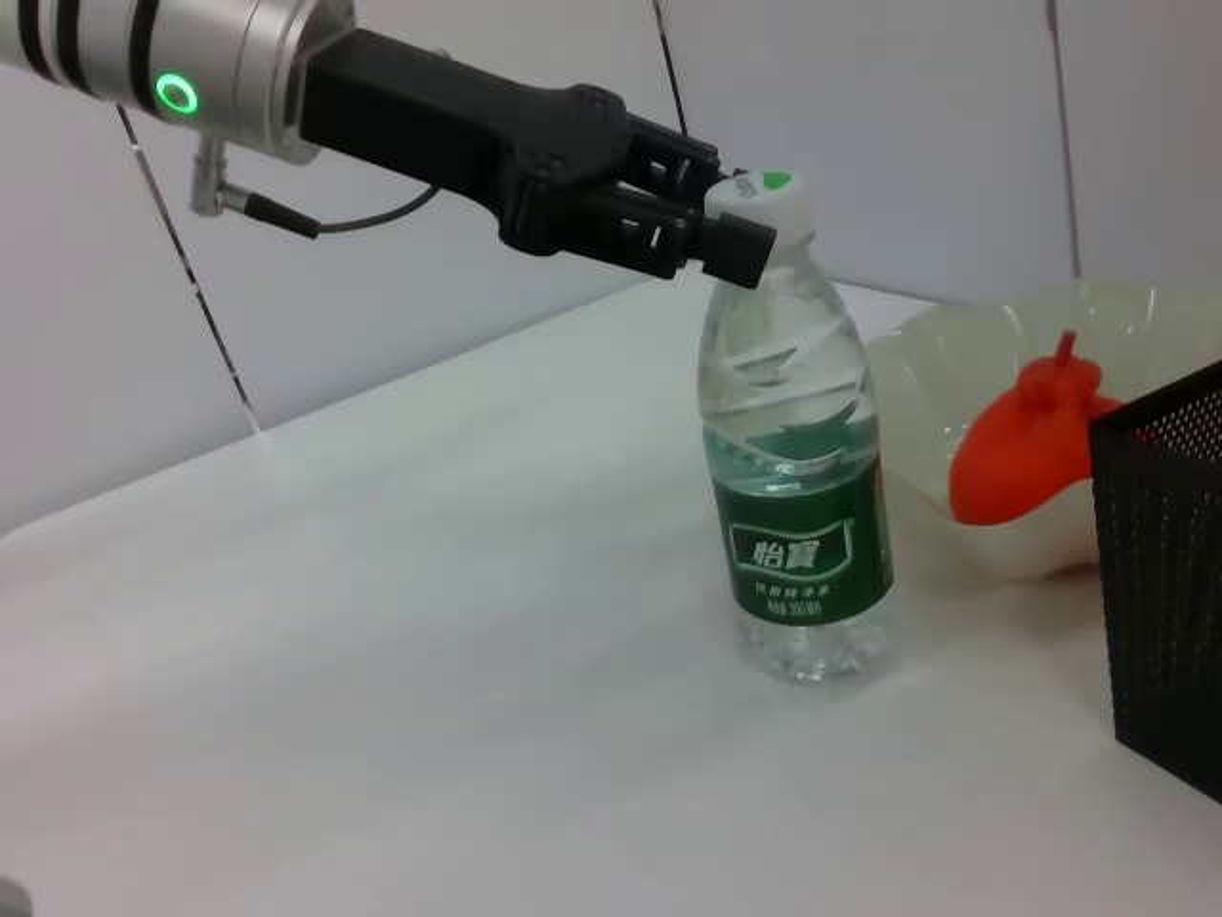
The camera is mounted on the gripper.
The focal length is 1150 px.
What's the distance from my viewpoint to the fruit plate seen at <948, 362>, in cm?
About 57.4 cm.
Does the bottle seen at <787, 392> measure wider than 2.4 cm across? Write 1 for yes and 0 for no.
1
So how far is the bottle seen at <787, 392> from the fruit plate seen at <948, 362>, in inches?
About 8.7 in.
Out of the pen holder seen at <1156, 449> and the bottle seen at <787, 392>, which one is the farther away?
The bottle.
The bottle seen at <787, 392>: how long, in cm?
About 18.1 cm.
